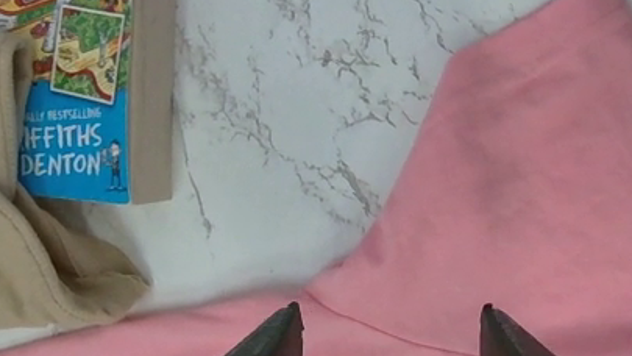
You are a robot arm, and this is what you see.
Which lateral direction increases the gripper's distance from the pink cloth seen at [553, 197]?
left
Is advancing the gripper 20 cm too little to take its fingertips up to the pink cloth seen at [553, 197]?
Nope
